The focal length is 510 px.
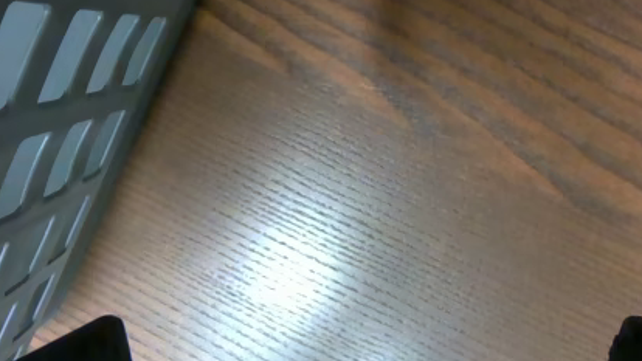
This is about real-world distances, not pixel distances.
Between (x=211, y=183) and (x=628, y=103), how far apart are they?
18.6 cm

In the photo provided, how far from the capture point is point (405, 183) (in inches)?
8.75

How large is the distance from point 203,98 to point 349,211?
0.083 m

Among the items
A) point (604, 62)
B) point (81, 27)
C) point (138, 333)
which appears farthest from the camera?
point (138, 333)

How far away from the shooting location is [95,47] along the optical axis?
14.1 cm

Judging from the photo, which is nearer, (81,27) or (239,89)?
(81,27)

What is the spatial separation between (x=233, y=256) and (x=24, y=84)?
0.457 feet

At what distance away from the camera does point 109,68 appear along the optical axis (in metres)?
0.157

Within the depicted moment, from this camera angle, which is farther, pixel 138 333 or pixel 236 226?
pixel 138 333

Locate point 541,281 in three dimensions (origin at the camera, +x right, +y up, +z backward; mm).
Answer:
(100, -46, -220)

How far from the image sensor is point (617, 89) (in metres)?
0.198

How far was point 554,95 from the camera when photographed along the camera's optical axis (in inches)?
8.00

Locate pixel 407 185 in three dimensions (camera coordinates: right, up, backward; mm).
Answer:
(39, -2, -222)

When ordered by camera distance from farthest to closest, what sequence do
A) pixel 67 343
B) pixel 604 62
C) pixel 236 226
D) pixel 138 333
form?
pixel 138 333 > pixel 236 226 > pixel 604 62 > pixel 67 343

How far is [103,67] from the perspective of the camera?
15.3 cm

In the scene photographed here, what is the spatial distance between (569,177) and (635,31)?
65 millimetres

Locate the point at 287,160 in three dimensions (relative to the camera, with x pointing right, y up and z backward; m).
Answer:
(-0.014, 0.009, -0.230)

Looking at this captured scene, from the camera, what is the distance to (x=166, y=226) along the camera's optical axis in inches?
9.71

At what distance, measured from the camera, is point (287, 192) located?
23.3 centimetres

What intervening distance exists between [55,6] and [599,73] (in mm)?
193

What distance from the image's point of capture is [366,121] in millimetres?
220

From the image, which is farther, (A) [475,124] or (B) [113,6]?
(A) [475,124]

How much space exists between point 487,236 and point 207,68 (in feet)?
0.478
